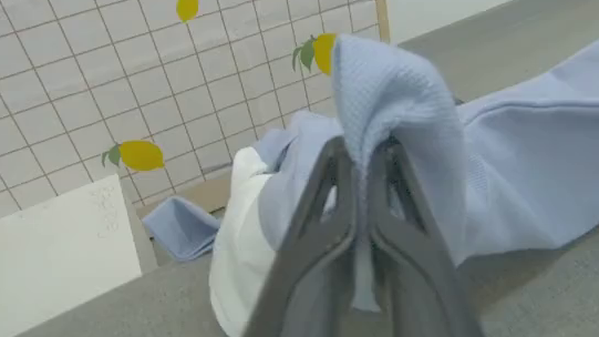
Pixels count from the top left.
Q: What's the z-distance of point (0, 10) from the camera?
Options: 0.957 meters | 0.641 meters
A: 0.641 meters
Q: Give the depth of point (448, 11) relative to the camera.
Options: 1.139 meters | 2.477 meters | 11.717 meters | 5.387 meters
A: 1.139 meters
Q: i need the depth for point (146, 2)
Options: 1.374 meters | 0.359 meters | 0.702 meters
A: 0.702 meters
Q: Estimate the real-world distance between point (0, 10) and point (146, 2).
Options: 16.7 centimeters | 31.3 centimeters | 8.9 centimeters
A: 16.7 centimeters
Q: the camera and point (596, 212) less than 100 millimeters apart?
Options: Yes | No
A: No
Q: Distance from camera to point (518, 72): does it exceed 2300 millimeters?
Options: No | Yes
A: No
